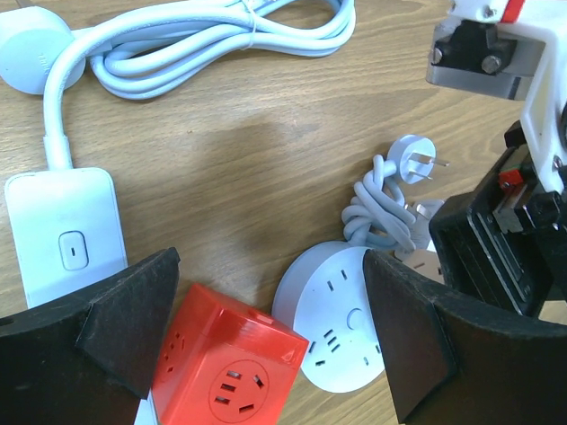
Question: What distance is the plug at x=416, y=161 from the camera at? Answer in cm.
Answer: 26.0 centimeters

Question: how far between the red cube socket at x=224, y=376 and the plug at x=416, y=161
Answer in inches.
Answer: 7.7 inches

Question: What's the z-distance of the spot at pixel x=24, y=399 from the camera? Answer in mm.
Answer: 64 millimeters

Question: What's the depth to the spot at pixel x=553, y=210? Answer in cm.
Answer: 10.9 centimeters

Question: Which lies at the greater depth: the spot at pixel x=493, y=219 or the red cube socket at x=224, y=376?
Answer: the red cube socket at x=224, y=376

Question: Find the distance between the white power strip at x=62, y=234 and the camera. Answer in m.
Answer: 0.162 meters

